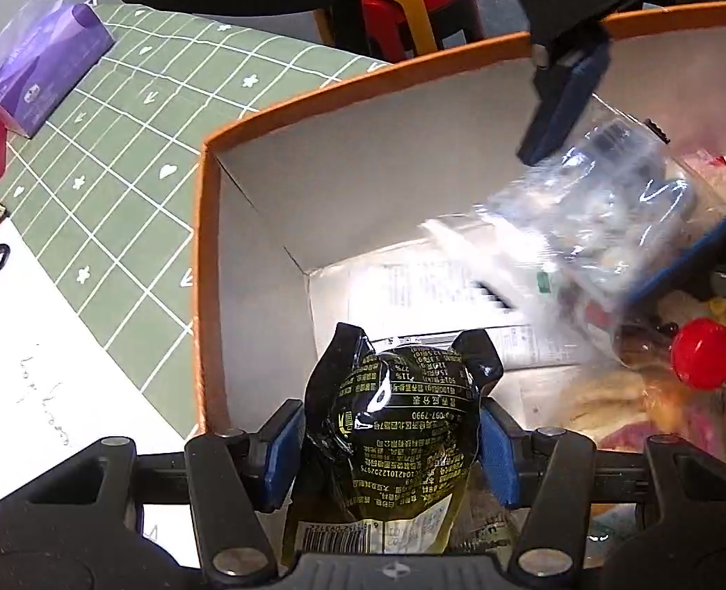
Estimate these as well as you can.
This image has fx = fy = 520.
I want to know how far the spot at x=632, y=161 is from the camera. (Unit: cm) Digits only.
15.0

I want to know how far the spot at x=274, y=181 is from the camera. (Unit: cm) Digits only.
21.3

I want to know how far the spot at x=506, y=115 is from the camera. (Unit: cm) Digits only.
20.0

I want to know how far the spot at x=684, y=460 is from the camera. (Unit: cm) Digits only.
8.3

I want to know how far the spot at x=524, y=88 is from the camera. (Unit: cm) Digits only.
18.7

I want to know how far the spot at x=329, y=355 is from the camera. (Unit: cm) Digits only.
16.1

